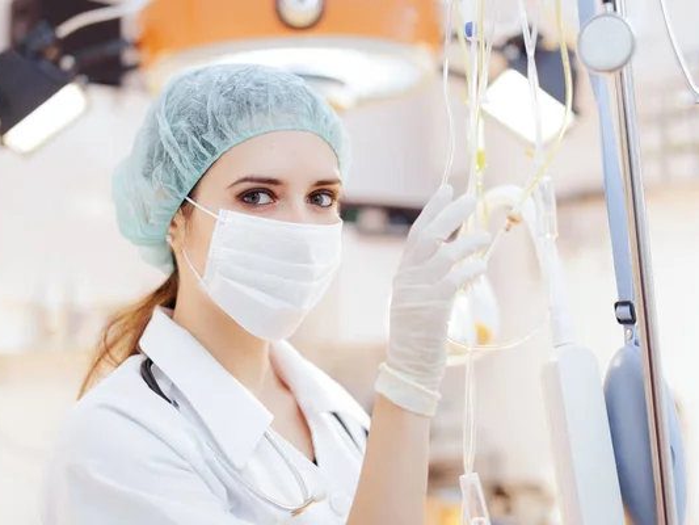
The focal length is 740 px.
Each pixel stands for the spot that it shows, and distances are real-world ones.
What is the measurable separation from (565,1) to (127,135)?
1397 millimetres

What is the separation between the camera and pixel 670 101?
2248mm

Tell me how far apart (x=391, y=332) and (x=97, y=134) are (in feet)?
5.93

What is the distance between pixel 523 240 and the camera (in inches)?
118

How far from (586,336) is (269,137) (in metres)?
1.90

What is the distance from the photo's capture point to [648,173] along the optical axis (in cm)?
232

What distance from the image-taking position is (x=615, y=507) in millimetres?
682

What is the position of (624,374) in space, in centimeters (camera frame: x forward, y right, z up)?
(70, 26, -11)

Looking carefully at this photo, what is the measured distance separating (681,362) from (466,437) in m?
1.73

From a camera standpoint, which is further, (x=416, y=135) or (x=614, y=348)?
(x=416, y=135)

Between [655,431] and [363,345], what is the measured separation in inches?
84.1

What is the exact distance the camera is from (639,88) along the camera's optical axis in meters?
2.28

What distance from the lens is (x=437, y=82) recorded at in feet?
10.1

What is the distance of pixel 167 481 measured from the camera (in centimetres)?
87

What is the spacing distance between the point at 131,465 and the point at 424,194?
255 centimetres

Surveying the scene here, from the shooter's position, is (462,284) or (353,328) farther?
(353,328)

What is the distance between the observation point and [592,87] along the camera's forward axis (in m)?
0.78

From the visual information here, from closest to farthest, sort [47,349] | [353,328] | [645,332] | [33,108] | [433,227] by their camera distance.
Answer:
[645,332]
[433,227]
[33,108]
[47,349]
[353,328]

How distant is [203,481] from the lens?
93 centimetres

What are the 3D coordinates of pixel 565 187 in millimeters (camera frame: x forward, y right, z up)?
(2706, 797, 278)

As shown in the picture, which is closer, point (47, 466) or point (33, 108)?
point (47, 466)

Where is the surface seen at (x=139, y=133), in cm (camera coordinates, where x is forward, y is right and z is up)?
(117, -33, 20)

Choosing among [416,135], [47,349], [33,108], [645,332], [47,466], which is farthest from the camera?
[416,135]
